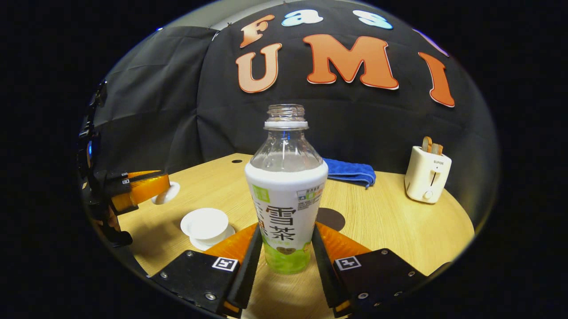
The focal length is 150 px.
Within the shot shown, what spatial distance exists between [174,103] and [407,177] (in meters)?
1.227

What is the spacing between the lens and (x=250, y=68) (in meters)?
0.526

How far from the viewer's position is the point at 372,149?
43.9 centimetres

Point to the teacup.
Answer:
[205, 223]

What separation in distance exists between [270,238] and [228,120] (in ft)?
2.472

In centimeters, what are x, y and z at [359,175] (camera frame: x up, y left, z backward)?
(-4.0, -22.5, -39.3)

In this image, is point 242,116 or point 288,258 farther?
point 242,116

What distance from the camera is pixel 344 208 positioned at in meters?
0.291

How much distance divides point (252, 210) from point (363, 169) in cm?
37.5

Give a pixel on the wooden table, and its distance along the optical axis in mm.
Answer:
(390,221), 216 mm

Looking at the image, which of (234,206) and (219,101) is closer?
(234,206)

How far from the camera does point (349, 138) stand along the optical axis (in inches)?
18.32

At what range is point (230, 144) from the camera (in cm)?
76.2

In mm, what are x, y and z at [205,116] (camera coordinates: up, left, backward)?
(340, 513, -754)

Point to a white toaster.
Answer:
(427, 175)

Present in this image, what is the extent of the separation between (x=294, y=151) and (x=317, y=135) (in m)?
0.473

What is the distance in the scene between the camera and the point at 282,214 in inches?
2.99

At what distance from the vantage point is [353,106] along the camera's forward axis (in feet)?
1.335

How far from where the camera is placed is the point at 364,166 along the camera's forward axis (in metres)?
0.452

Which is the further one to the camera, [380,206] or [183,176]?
[183,176]

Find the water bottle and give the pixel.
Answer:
(286,195)
